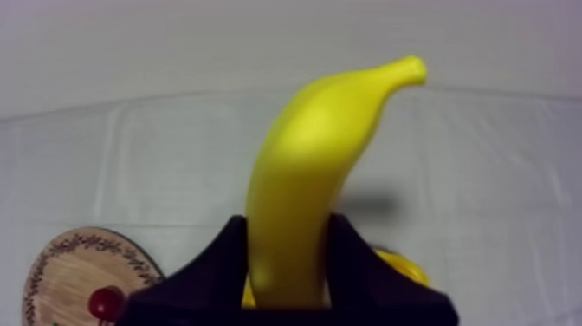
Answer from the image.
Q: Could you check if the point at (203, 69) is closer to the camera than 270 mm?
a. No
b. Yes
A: a. No
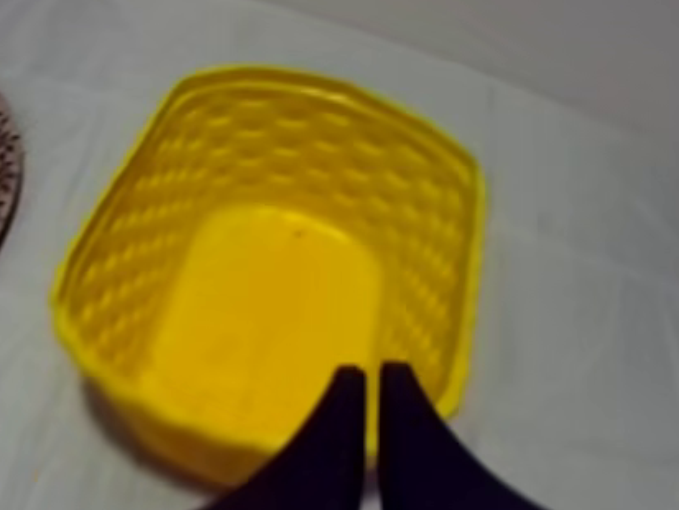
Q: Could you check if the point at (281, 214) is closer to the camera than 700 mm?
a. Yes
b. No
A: a. Yes
